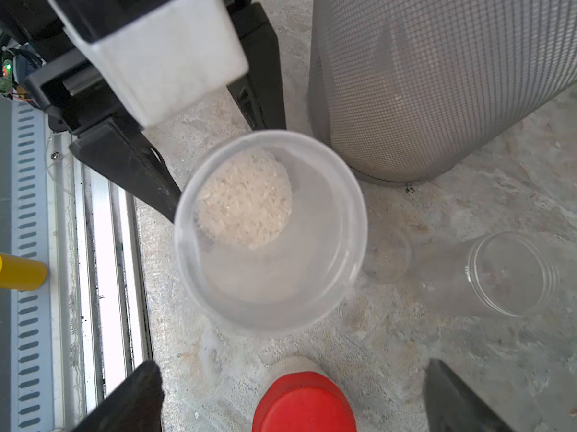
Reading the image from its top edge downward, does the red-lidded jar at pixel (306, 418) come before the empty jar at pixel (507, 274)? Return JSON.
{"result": "no"}
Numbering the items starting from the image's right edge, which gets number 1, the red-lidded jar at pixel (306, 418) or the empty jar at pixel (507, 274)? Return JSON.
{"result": "the empty jar"}
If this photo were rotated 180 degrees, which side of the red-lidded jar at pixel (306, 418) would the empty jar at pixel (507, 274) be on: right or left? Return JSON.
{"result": "left"}
